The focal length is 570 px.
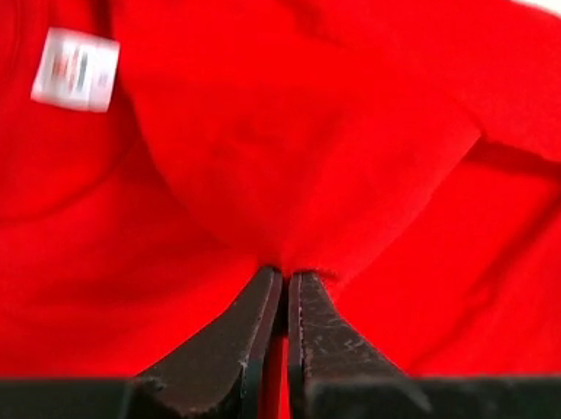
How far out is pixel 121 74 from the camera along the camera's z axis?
241 mm

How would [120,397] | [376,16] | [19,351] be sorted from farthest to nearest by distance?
[376,16]
[19,351]
[120,397]

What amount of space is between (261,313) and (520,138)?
295mm

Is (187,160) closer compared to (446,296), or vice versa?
(187,160)

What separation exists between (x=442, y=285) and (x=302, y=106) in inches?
5.58

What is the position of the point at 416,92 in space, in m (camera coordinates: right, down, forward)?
(0.073, -0.063, 0.303)

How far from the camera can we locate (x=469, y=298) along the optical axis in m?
0.343

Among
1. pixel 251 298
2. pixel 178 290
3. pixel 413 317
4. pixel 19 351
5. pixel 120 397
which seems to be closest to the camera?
pixel 120 397

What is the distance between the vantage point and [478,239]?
1.150 ft

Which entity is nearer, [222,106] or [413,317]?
[222,106]

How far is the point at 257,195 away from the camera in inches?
9.52

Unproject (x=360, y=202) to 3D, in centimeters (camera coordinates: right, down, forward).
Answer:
(3.6, -0.3, 25.5)

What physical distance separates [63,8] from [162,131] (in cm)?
6.2

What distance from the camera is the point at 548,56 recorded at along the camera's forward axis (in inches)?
13.60

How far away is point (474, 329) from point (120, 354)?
0.699ft

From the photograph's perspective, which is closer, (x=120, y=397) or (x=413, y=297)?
(x=120, y=397)

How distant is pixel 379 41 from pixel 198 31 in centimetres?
9.7

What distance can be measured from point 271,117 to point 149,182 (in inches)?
2.44

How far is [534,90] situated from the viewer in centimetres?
34.3

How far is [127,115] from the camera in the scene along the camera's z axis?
0.245m

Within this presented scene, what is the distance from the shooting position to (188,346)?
0.092 m

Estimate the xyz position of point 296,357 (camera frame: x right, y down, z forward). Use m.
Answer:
(0.003, 0.023, 0.088)

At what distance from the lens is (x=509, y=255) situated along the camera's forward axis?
0.361m
